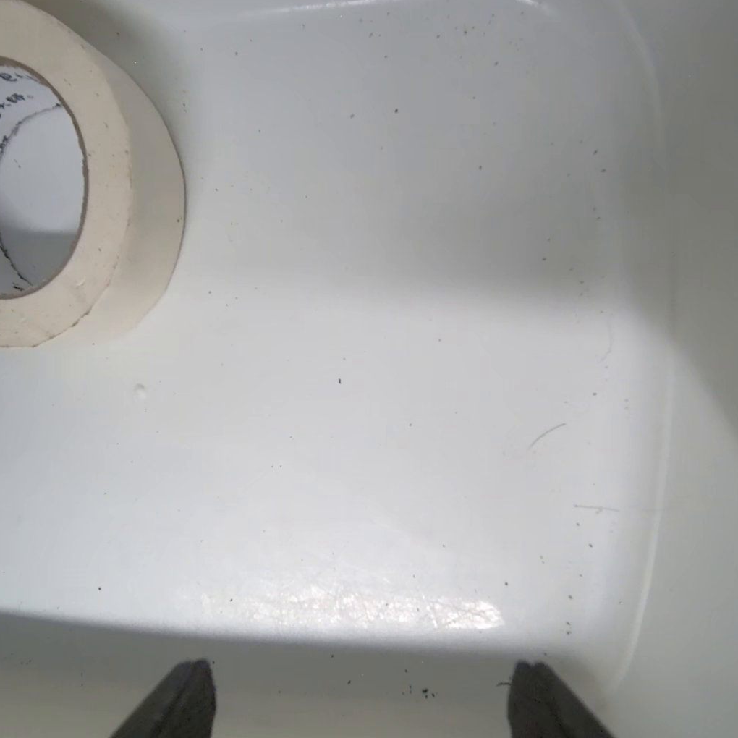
The distance from the fingertips to the roll at pixel (22, 161) is 26 centimetres.
